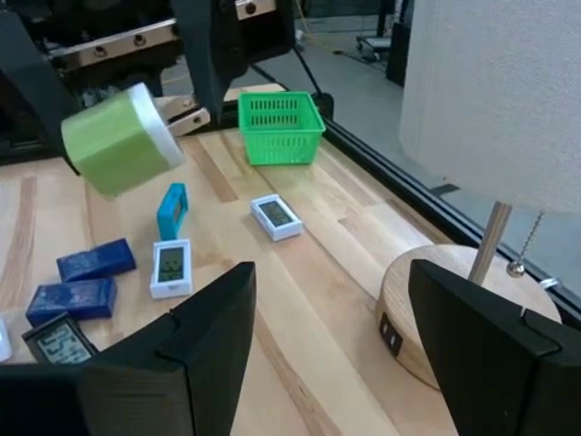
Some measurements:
Which border of the image, right or left, is farther from the dark display @ (67,343)?
=> right
If the robot was trying to centre the plug @ (119,138), did its aim overshoot to the right?
=> yes
Say the plug @ (119,138) is blown rightward. Does it drift toward the edge or the middle of the image?
=> the middle
